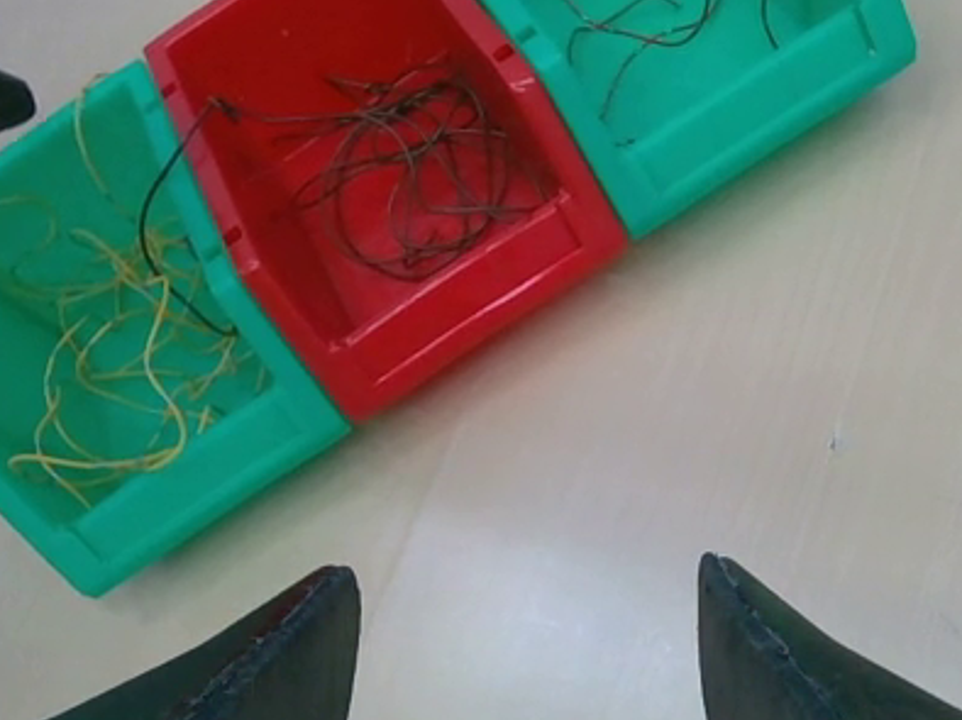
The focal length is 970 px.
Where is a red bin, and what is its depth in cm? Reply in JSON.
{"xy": [367, 3], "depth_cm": 40.4}
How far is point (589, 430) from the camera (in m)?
0.35
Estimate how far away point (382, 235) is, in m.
0.41
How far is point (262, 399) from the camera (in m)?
0.34
